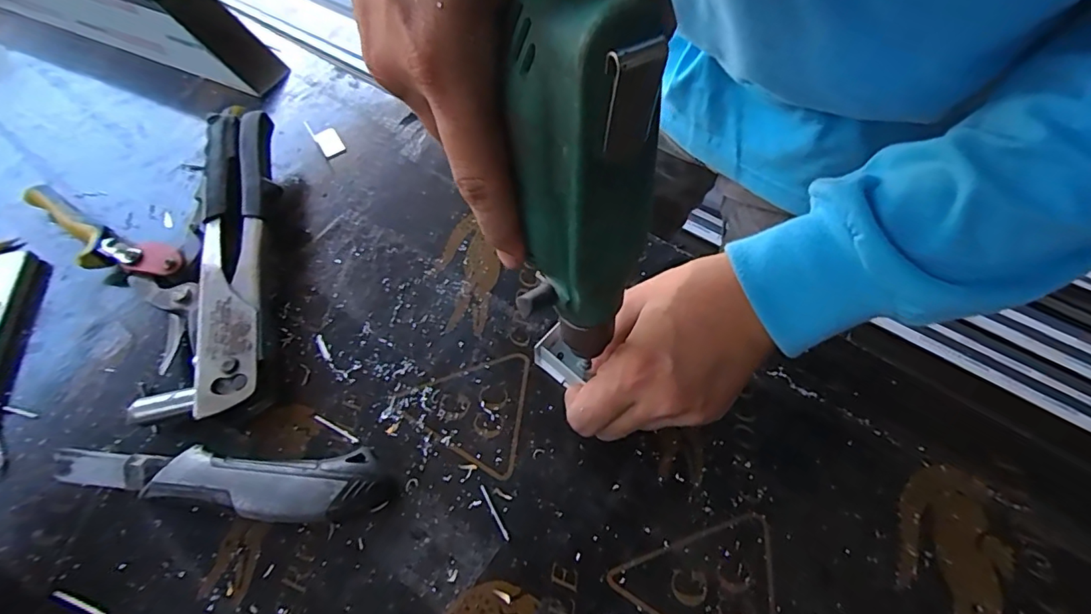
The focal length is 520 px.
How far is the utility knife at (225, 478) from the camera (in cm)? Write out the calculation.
Opposite edges: (57, 480), (396, 484)
Physical span across the view ≈ 19.8 cm
Apparent span = sqrt((396 - 57)^2 + (484 - 480)^2) = 339 px
Distance from the camera = focal length * physical span / apparent span = 520 * 19.8 / 339 = 30.4 cm
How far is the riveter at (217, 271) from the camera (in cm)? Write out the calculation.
Opposite edges: (223, 110), (194, 420)
Physical span across the view ≈ 22.2 cm
Apparent span = sqrt((223 - 194)^2 + (420 - 110)^2) = 311 px
Distance from the camera = focal length * physical span / apparent span = 520 * 22.2 / 311 = 37.1 cm
